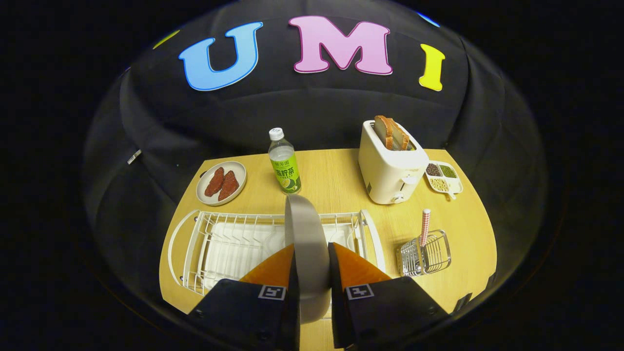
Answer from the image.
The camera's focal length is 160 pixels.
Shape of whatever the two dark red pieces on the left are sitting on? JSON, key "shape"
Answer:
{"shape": "round"}
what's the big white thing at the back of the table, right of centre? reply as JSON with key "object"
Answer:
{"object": "toaster"}
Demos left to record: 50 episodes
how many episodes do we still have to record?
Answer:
There are 50 episodes left to record.
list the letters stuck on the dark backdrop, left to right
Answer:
U, M, I
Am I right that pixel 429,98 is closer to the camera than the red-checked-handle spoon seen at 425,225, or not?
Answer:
No
